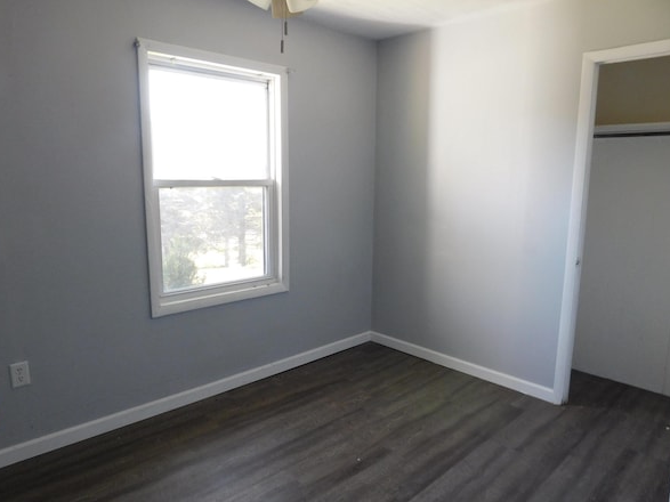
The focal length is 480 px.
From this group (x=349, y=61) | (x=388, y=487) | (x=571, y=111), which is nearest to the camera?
(x=388, y=487)

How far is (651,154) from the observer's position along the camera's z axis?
3056 mm

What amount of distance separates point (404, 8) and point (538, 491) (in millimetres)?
2773

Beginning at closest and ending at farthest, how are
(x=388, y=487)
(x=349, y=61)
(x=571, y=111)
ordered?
(x=388, y=487)
(x=571, y=111)
(x=349, y=61)

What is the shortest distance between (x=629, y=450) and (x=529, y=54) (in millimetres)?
2323

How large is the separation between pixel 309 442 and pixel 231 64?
2221mm

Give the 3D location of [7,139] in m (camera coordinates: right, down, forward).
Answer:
(-1.49, -0.50, 2.16)

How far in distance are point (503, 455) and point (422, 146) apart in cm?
216

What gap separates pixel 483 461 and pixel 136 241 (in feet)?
7.08

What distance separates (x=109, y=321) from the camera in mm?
2555

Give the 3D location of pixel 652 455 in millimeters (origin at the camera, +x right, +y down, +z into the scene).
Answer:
(1618, 1045, 2420)

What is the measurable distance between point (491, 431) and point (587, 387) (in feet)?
3.26

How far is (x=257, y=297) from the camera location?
321cm

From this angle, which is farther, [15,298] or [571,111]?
[571,111]

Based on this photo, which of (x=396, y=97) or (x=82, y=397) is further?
(x=396, y=97)

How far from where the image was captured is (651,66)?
3104 mm

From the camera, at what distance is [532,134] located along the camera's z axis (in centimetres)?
297

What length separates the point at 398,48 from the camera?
11.9ft

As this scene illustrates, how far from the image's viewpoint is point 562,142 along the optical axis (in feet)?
9.34

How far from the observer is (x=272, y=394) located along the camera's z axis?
309 cm

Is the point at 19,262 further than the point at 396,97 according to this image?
No

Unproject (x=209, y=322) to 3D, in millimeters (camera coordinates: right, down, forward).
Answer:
(-790, 449, 2989)

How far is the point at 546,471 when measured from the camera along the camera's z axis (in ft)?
7.55
